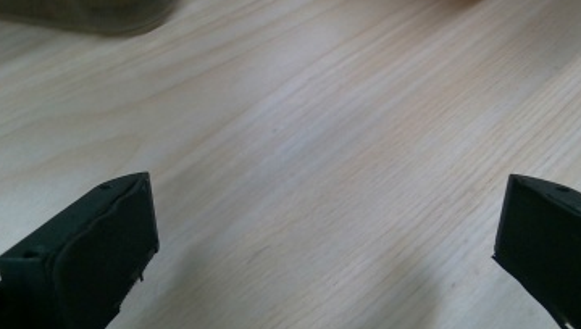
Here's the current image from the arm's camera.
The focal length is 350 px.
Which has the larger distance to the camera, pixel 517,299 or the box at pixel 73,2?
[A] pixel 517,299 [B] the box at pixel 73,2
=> [B]
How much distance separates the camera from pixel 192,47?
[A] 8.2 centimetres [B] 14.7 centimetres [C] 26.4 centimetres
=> [B]
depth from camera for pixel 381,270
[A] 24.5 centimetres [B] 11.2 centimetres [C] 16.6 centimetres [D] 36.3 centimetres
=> [B]
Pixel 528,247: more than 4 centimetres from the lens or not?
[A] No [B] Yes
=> [B]
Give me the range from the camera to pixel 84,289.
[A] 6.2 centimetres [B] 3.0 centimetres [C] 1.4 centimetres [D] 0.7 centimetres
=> [A]
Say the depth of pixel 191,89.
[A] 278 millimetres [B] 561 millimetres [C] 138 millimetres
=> [C]
